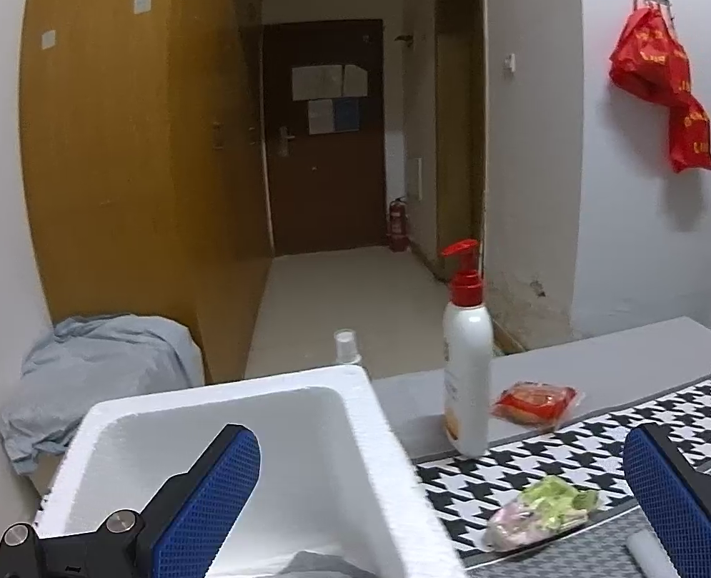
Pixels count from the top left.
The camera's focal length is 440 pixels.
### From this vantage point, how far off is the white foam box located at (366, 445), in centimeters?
18.7 centimeters

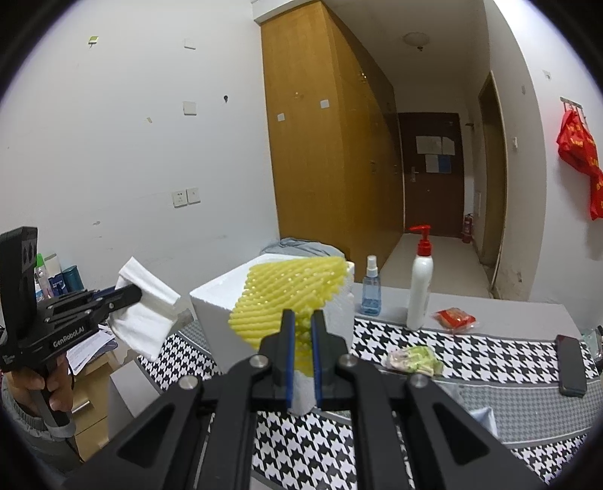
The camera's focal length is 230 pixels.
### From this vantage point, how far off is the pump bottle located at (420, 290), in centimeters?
37.1 centimeters

